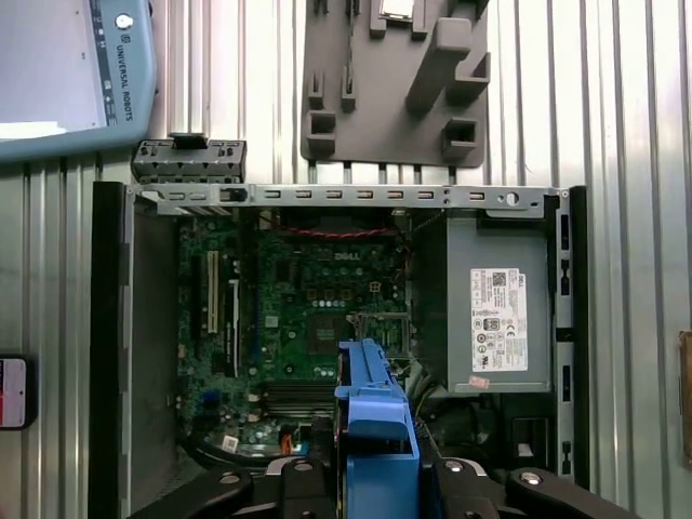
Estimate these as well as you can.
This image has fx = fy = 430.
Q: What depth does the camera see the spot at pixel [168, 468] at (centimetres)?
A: 42.5cm
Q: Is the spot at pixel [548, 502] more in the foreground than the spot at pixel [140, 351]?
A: yes
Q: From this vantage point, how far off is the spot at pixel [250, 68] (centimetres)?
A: 48.1cm
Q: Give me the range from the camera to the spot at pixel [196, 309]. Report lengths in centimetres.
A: 45.0cm
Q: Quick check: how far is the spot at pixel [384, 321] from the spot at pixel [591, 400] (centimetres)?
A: 25.8cm
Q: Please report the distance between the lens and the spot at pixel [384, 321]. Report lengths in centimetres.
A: 45.9cm
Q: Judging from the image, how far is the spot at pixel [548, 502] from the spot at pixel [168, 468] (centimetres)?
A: 42.5cm
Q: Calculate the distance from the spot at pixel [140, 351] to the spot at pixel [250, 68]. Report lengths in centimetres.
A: 33.0cm
